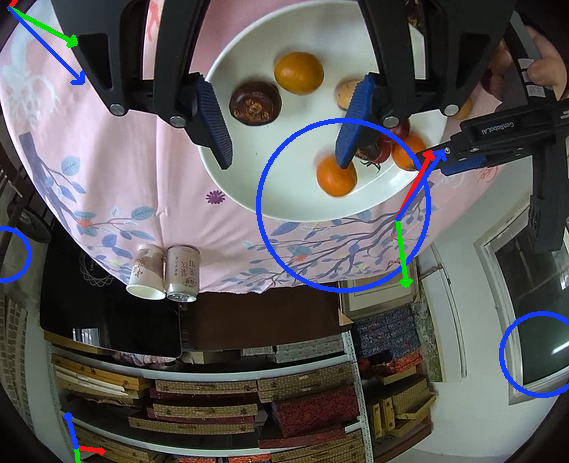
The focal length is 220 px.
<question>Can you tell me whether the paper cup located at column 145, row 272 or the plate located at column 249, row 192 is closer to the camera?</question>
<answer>the plate</answer>
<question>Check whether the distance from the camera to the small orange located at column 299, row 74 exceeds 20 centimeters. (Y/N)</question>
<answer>N</answer>
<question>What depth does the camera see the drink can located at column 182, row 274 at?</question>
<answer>33.4 centimeters</answer>
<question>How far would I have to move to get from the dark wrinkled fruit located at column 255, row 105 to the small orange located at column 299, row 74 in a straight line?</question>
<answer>4.4 centimeters</answer>
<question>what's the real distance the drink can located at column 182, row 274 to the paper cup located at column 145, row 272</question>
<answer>6.7 centimeters</answer>
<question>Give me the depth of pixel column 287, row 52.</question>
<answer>13.9 centimeters</answer>
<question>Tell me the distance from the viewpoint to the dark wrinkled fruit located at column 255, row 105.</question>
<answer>15.7 centimeters</answer>
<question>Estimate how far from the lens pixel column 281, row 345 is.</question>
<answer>106.4 centimeters</answer>
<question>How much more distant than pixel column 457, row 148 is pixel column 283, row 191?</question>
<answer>15.1 centimeters</answer>
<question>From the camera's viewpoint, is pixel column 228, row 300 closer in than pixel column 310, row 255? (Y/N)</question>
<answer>N</answer>
